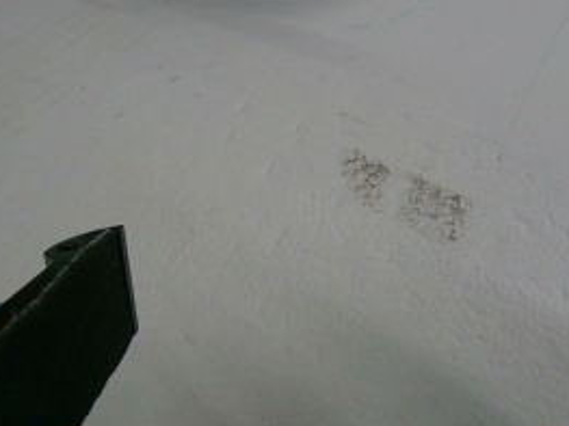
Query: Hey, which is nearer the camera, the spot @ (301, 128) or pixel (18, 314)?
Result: pixel (18, 314)
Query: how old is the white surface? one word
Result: Unknown
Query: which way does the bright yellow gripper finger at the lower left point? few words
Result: It's black, pointing up and right
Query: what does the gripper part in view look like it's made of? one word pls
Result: Plastic
